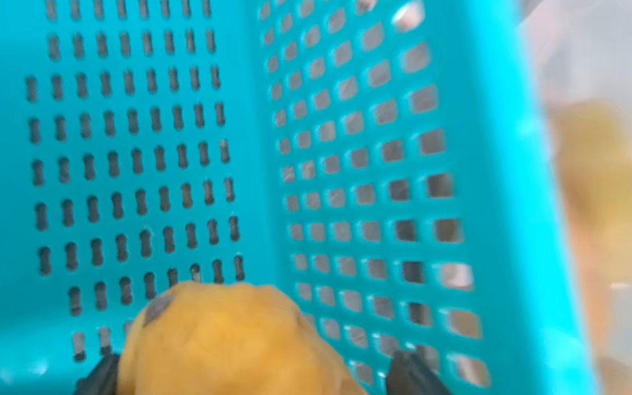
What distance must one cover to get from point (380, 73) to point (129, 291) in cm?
11.8

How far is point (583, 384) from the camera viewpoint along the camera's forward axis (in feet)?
0.349

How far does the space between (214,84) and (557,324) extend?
0.459 feet

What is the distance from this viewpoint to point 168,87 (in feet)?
0.555

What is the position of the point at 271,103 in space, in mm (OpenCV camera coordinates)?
(-19, -37, 177)

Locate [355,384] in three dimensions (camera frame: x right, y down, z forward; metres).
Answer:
(0.007, 0.036, 0.099)

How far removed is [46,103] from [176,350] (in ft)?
0.382

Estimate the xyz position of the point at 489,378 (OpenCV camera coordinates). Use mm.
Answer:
(40, 39, 116)

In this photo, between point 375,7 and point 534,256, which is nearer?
point 534,256

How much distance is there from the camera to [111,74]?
16.0 centimetres

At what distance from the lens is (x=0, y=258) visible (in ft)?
0.472

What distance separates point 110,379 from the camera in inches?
3.41

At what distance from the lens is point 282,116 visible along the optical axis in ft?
0.572

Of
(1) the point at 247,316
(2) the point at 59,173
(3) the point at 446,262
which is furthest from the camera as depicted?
(2) the point at 59,173

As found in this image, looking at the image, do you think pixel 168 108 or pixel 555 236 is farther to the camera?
pixel 168 108

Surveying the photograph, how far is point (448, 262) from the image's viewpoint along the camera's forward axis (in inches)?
4.67

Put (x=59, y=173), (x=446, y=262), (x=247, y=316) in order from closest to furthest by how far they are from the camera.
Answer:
(x=247, y=316) → (x=446, y=262) → (x=59, y=173)

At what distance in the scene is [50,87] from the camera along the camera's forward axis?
150 mm

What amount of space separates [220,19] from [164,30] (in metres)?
0.025

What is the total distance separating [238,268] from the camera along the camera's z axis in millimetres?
182

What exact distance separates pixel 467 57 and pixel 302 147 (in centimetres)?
7.4

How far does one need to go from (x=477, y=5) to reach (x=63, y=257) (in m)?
0.153

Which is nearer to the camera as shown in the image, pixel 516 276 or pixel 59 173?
pixel 516 276
